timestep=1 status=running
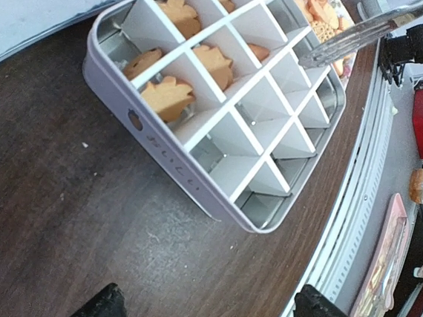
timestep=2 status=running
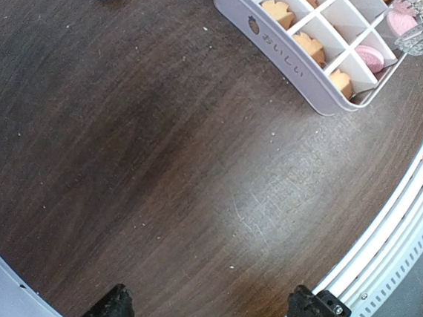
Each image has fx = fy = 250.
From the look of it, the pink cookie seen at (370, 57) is 8 inches from the camera.
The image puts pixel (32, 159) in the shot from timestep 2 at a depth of 9 inches.
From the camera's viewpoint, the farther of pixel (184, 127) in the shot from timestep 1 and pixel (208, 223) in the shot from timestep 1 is pixel (208, 223) in the shot from timestep 1.
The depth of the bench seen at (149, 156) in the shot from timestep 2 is 9 inches.
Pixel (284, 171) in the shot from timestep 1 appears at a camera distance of 9 inches.
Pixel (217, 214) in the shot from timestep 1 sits 7 inches from the camera.
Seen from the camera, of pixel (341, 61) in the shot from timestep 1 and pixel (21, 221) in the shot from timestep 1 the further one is pixel (341, 61) in the shot from timestep 1.
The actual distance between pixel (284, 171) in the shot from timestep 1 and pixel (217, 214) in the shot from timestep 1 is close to 3 inches.
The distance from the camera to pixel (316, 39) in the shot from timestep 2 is 8 inches.
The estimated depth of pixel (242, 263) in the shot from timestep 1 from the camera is 9 inches.
